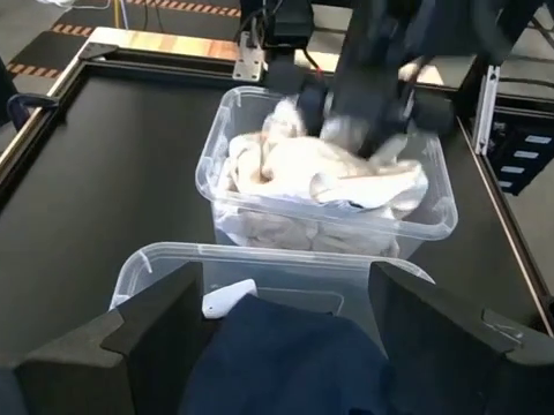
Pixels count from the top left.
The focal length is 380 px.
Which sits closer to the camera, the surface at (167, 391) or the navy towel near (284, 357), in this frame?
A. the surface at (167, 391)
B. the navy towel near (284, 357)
A.
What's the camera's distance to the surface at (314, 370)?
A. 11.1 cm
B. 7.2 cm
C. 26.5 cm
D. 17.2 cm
C.
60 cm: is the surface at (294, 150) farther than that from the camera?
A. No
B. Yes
A.
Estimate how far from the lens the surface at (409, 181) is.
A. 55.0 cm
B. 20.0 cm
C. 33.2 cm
C.
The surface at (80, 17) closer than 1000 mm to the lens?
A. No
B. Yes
A.
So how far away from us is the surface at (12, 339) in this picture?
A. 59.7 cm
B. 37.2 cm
B.
